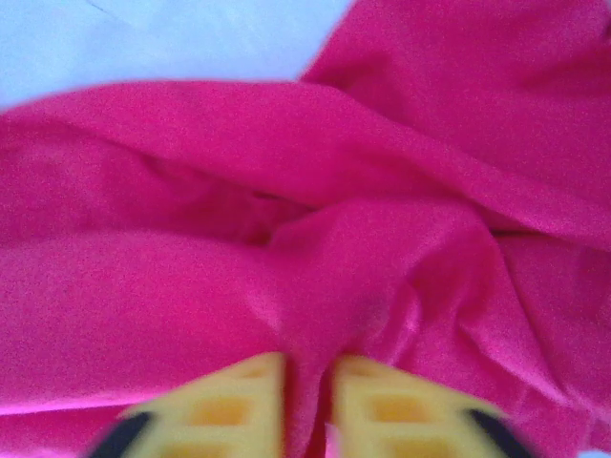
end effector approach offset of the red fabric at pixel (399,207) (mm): 50
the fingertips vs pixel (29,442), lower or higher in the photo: higher
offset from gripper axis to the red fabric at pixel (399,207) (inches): 1.2 right, then 0.9 up
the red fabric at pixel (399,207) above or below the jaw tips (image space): above
